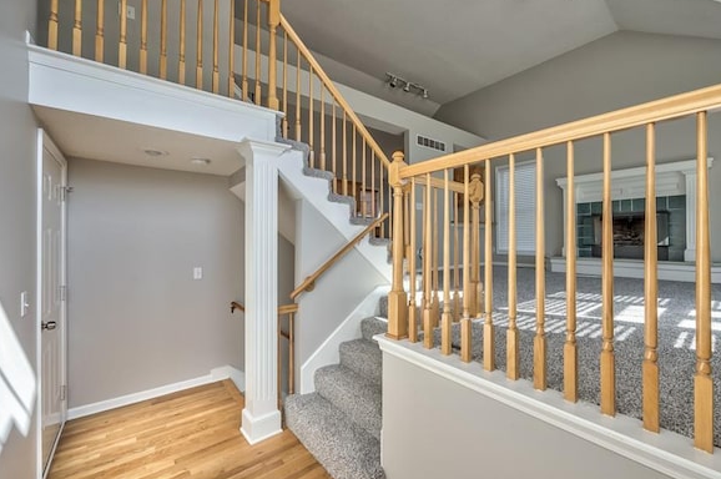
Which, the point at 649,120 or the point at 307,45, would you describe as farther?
the point at 307,45

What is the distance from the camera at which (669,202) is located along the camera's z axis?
4.31 meters

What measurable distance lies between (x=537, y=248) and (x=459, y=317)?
101 centimetres

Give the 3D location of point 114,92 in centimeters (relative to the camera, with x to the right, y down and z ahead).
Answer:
(-139, -83, 191)

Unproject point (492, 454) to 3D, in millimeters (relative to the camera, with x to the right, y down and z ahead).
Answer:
(508, 826, 1242)

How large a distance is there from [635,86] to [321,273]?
5329 mm

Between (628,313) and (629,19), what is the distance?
4.46 m

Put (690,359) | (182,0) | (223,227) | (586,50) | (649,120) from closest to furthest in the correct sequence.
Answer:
(649,120), (690,359), (182,0), (223,227), (586,50)

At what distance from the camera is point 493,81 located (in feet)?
20.2

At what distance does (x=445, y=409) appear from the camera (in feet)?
4.64

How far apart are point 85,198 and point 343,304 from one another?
7.53 ft

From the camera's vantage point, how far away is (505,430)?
1.19m

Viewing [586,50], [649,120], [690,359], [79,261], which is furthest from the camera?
[586,50]

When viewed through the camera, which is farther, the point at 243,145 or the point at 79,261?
the point at 79,261

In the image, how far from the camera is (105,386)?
287cm

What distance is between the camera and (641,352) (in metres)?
1.47

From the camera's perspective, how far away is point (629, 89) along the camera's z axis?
4.61m

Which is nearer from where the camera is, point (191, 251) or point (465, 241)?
point (465, 241)

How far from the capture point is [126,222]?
9.70 ft

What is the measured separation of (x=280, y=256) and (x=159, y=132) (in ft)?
5.68

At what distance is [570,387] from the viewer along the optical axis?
1.05m

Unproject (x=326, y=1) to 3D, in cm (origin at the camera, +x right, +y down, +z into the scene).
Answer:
(-43, -307, 422)

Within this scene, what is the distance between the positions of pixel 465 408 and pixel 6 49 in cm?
238
